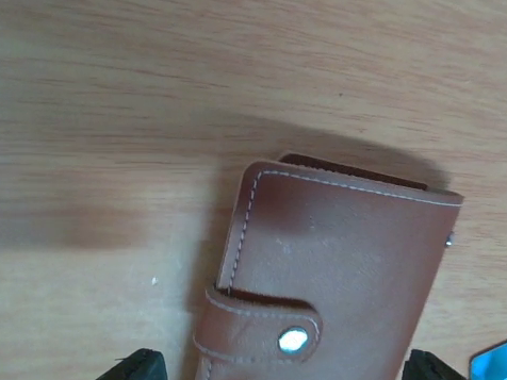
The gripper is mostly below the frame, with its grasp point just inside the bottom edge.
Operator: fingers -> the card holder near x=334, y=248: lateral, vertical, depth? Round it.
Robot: Move the gripper 1 cm right, 1 cm up and 4 cm forward.
